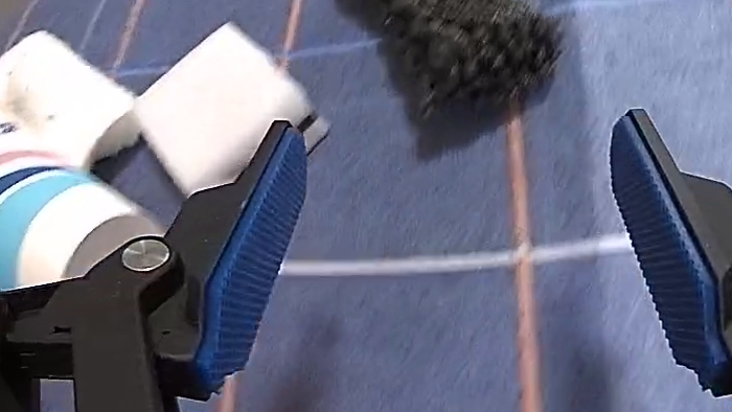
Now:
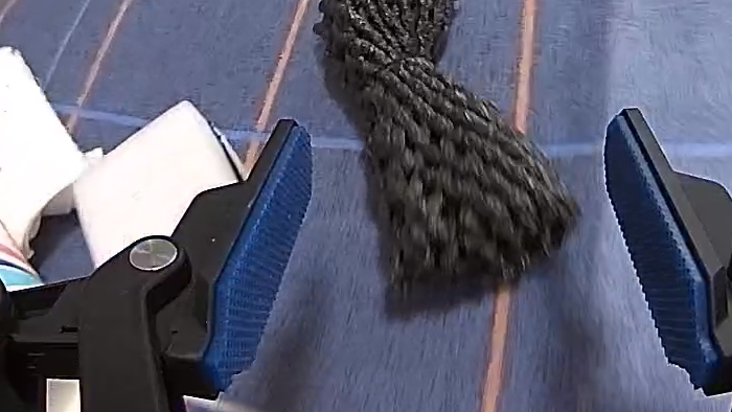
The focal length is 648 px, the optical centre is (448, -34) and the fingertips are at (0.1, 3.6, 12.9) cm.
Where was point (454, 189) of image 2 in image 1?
[461, 18]
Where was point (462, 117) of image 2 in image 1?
out of view
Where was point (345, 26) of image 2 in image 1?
out of view
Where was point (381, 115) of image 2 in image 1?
out of view
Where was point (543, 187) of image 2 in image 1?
[532, 13]
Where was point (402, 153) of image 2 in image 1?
[418, 10]
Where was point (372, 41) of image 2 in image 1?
out of view
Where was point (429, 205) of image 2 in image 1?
[446, 29]
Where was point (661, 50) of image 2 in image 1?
out of view
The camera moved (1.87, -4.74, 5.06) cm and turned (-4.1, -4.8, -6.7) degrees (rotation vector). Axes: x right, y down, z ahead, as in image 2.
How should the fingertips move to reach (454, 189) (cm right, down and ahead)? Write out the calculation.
In image 1: (461, 18)
Lens distortion: small
Without the rotation = (461, 18) rotated by (4.1, 4.8, 6.7) degrees = (512, -24)
Shift in y = -24 - 189 = -213 px
Pixels from centre = -24 - (-34) = 10 px
Depth = (focal length · move down - pixels from centre · move ahead) / shift = (648 · (-4.74) - 10 · 5.06) / (-213) = (-3071.52 - 50.6) / (-213) = -3122.12 / (-213) = 14.7 cm
Right of the camera ≈ 0.1 cm
Down from the camera ≈ 5.2 cm
From the fingertips = (right, down, depth) - fingertips = (0.1, 5.2, 14.7) - (0.1, 3.6, 12.9) = (0.0, 1.6, 1.8) cm
Between the fingers? no
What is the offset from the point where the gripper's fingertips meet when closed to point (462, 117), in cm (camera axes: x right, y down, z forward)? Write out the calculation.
In image 1: out of view, so can't triangulate
Estimated depth ≈ 16.3 cm
Right of the camera = (x - centre x) · depth / focal length = (462 - 448) · 16.3 / 648 = 0.4 cm
Down from the camera = (y - centre y) · depth / focal length = (117 - (-34)) · 16.3 / 648 = 3.8 cm
From the fingertips = (right, down, depth) - fingertips = (0.4, 3.8, 16.3) - (0.1, 3.6, 12.9) = (0.3, 0.2, 3.4) cm
Between the fingers? no
